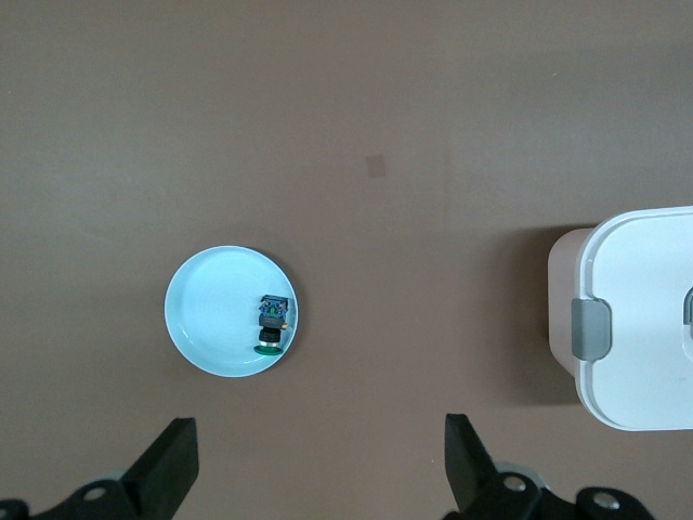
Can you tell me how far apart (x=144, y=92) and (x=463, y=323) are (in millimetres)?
541

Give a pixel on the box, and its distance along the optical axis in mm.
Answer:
(639, 314), 427 mm

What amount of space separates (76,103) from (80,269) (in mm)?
228

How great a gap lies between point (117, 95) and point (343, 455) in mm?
597

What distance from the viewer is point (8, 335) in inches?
23.85

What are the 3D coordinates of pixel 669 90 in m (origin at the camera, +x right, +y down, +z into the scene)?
(0.422, -0.230, 0.549)

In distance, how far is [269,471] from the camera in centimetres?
61.9

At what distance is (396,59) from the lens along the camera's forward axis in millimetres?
552

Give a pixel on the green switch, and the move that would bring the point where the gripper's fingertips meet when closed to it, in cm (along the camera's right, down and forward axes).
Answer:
(273,323), offset (-9.3, 1.7, 40.0)

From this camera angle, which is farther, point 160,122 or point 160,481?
point 160,122

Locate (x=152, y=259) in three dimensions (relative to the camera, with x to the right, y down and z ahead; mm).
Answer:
(-279, -7, 589)

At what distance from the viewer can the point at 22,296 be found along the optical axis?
599mm

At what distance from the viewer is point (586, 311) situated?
429 millimetres

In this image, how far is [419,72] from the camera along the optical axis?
55.4 centimetres

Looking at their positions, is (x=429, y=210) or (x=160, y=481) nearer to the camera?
(x=160, y=481)

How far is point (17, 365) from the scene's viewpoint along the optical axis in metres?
0.610

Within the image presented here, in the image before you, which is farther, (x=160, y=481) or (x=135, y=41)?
(x=135, y=41)

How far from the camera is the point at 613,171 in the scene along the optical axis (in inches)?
22.12

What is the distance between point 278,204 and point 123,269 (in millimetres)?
240
